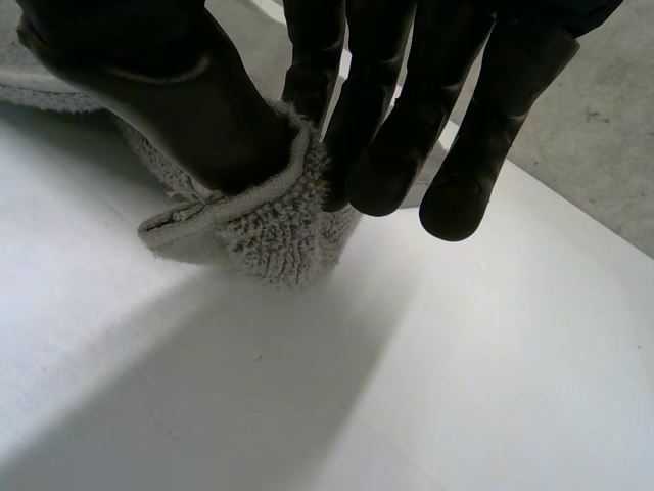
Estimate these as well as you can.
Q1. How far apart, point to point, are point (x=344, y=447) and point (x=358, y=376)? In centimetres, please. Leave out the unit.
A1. 3

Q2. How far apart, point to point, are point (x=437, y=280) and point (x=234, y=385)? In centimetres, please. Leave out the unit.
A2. 16

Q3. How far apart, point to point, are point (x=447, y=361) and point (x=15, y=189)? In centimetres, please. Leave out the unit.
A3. 22

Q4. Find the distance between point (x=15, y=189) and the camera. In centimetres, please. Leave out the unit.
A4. 17

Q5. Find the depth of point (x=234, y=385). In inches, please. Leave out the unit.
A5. 6

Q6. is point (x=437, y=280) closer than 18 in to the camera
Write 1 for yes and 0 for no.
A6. 1

